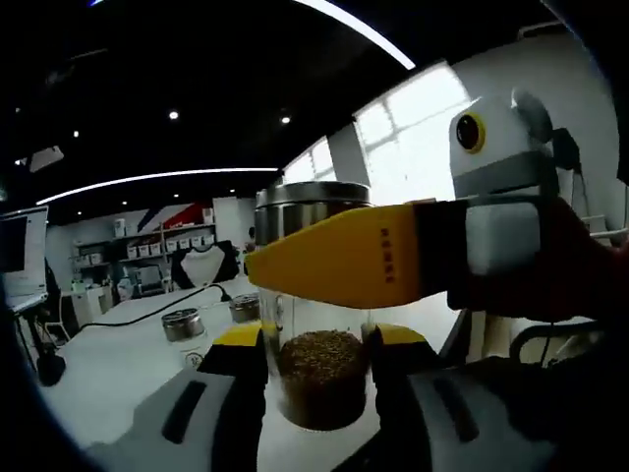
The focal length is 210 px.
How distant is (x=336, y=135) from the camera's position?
3.125m

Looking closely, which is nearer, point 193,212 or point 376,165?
point 376,165

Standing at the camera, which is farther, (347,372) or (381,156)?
(381,156)

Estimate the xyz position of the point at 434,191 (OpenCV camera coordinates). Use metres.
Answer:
(1.317, -0.510, 2.110)

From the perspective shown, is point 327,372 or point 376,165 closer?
point 327,372

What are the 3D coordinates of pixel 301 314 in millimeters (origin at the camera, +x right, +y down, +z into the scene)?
(-8, 32, 79)

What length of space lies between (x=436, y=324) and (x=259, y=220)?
252 mm

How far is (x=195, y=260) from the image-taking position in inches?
45.24

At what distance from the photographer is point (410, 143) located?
2.236m

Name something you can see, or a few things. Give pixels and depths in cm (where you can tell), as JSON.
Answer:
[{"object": "white bench", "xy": [118, 365]}, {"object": "black cable", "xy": [143, 318]}, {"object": "seasoning bottle", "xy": [318, 343], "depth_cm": 7.9}, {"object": "steel cap", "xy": [314, 198], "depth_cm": 6.9}]

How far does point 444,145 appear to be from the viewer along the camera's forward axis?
1891 millimetres

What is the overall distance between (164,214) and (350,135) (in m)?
4.676

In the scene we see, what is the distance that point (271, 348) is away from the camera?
3.42 inches

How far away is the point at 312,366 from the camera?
7.7cm

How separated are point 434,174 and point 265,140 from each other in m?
2.979

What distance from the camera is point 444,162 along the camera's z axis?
6.365 feet

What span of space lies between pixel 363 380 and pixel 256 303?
14.3 centimetres

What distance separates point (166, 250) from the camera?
380.9 centimetres
